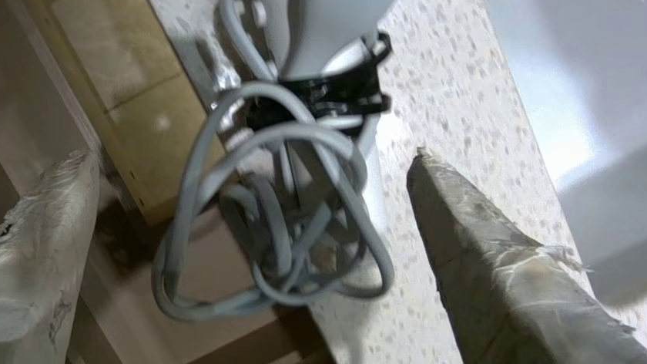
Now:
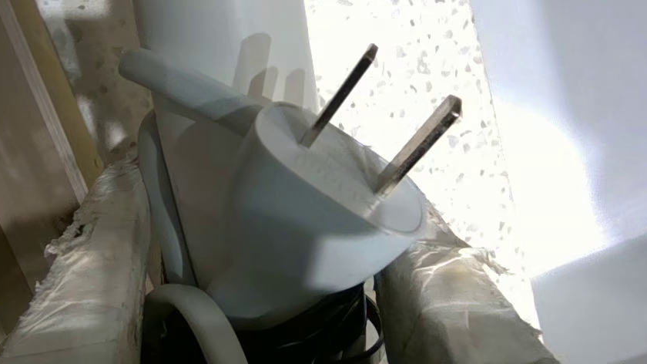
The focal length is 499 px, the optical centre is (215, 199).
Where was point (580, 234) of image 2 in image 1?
[586, 154]
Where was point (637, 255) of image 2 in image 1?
[639, 165]
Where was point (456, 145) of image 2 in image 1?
[474, 74]
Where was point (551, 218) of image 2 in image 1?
[559, 144]
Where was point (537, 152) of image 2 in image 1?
[537, 89]
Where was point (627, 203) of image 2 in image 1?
[623, 122]
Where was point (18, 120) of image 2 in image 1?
[57, 144]
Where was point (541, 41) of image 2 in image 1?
out of view
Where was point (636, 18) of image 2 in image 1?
out of view
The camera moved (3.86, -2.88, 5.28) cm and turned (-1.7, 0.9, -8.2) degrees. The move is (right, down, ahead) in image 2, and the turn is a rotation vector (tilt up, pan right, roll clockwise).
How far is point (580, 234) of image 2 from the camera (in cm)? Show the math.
In image 1: (586, 154)
Lens distortion: small
With the camera's turn undone = (586, 154) rotated by (1.7, -0.9, 8.2) degrees = (578, 192)
Parallax in y = 192 − 234 = -42 px
Pixels from centre = 192 − 199 = -7 px
Depth = (focal length × move down − pixels from centre × move ahead) ÷ parallax = (499 × (-2.88) − (-7) × 5.28) ÷ (-42) = (-1437.12 − (-36.96)) ÷ (-42) = -1400.16 ÷ (-42) = 33.3 cm
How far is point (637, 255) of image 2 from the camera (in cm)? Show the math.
In image 1: (639, 165)
Lens distortion: too large to triangulate
Depth ≈ 33.5 cm
